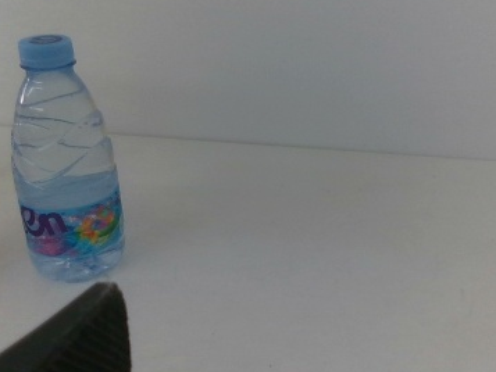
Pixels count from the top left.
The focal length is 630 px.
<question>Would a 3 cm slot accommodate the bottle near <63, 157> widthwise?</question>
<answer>no</answer>
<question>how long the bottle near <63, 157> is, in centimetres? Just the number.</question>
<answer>16.7</answer>
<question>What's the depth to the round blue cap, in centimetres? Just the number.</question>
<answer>38.3</answer>
